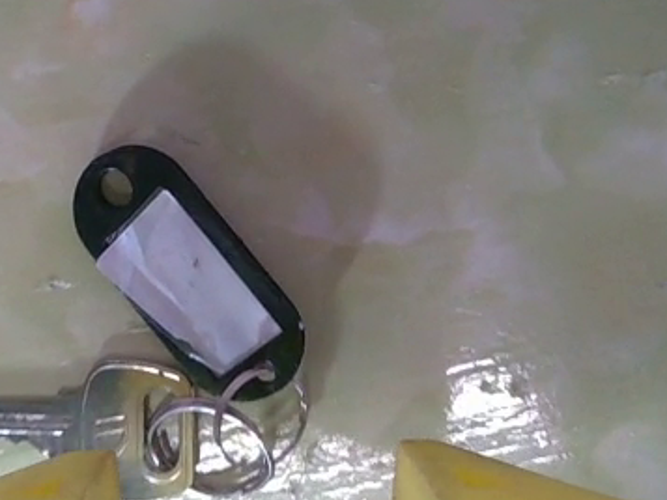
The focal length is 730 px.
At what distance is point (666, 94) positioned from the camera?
123 millimetres

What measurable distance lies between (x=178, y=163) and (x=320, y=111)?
25 millimetres

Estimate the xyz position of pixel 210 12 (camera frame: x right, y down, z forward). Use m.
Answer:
(-0.020, -0.039, 0.116)

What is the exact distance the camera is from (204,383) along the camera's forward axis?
125mm

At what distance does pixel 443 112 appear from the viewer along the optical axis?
0.121 meters

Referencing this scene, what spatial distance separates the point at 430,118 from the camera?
12.1cm

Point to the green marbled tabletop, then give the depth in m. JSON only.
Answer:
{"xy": [539, 28], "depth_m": 0.120}

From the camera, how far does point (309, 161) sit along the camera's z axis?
121 millimetres

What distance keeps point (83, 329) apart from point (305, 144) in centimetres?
5.0

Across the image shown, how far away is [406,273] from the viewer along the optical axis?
12.6cm

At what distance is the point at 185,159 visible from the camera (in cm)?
12.0

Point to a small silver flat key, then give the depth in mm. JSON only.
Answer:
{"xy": [15, 415], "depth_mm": 127}

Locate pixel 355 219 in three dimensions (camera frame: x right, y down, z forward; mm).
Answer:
(3, -5, 124)

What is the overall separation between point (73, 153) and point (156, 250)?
0.071 ft

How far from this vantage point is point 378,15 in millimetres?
118

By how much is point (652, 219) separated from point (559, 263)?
1.7 centimetres
